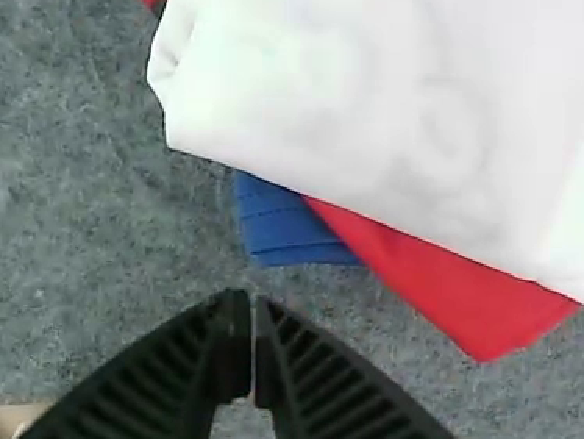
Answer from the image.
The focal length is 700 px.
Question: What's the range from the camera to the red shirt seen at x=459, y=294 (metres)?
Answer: 0.194 metres

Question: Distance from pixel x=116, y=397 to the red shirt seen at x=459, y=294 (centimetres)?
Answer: 11.7 centimetres

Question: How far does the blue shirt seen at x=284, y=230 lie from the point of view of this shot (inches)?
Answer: 7.9 inches

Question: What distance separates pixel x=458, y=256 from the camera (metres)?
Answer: 0.189 metres

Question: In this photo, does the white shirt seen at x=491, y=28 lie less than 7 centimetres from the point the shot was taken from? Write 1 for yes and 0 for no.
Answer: 0

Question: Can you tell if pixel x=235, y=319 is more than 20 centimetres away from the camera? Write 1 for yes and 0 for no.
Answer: 0

